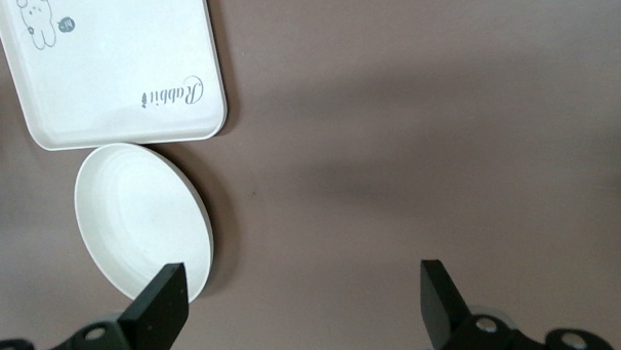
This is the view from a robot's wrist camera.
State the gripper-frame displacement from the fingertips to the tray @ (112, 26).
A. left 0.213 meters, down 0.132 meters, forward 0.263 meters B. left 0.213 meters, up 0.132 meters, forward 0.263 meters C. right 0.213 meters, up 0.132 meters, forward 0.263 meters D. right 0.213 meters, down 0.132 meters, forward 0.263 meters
B. left 0.213 meters, up 0.132 meters, forward 0.263 meters
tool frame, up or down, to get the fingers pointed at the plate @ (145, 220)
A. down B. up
A. down
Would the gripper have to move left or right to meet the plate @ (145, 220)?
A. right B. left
B. left
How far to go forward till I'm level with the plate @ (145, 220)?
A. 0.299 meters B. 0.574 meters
A. 0.299 meters
